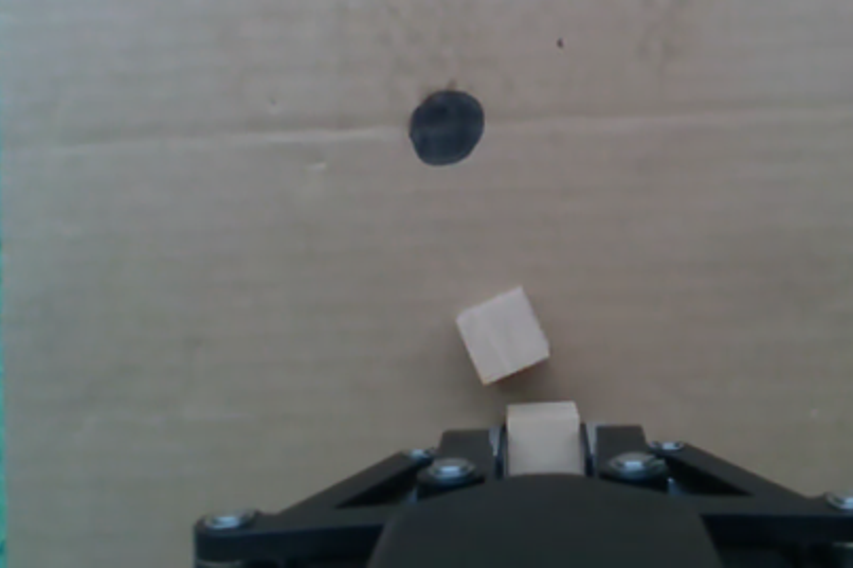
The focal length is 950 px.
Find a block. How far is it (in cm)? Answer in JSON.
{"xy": [498, 325], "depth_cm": 26.4}
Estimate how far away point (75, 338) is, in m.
0.277
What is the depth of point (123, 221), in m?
0.278
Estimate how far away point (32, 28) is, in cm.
28.1
